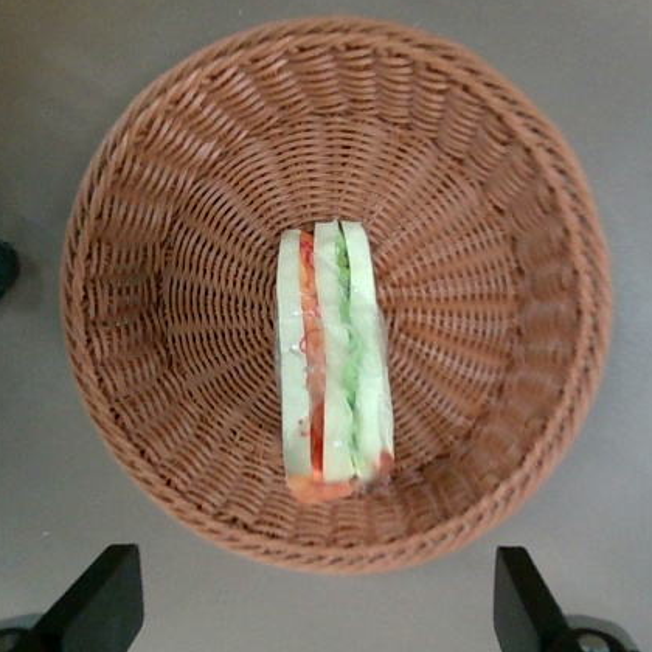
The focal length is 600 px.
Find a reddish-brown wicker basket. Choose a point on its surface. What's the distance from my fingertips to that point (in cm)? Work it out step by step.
Where the fingertips would meet: pixel (322, 555), depth ~ 16.3 cm
Reddish-brown wicker basket: pixel (177, 199), depth ~ 35.5 cm
Ahead = object depth - fingertip depth = 35.5 - 16.3 = 19.2 cm
Right of the fingertips ~ -10.0 cm
Down from the fingertips ~ -14.9 cm
Total distance = sqrt(ahead**2 + right**2 + down**2) = sqrt(19.2**2 + (-10.0)**2 + (-14.9)**2) = 26.3 cm
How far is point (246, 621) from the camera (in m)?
0.413
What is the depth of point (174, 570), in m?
0.412
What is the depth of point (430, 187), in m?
0.340
